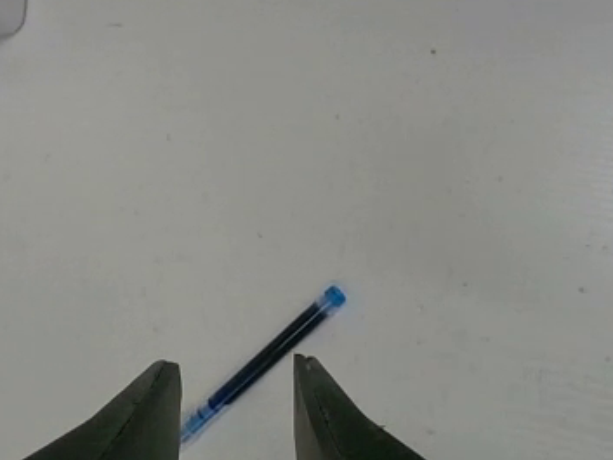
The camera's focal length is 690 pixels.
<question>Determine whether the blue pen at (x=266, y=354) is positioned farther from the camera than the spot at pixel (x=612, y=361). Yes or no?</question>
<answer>yes</answer>
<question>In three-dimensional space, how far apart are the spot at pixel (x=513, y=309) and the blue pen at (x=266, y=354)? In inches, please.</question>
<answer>4.5 inches</answer>
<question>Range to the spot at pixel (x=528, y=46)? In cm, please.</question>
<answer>29.9 centimeters</answer>
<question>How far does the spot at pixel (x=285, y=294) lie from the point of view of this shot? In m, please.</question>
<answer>0.327 meters</answer>
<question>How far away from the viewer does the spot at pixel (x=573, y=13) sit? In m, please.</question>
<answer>0.294 meters</answer>
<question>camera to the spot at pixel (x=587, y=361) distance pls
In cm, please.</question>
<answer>27.0 centimeters</answer>
